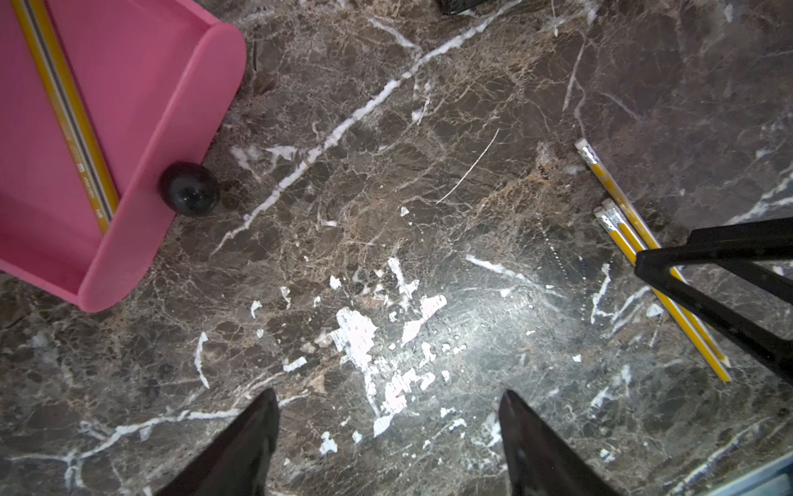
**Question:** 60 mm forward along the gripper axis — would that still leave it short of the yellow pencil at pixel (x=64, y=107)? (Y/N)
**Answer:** Y.

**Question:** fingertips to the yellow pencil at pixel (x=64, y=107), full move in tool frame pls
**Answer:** 0.193 m left, 0.084 m up and 0.121 m forward.

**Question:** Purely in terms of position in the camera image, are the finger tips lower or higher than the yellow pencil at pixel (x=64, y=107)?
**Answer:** Lower.

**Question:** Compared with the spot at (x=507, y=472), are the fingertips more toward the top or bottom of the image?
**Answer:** Top.

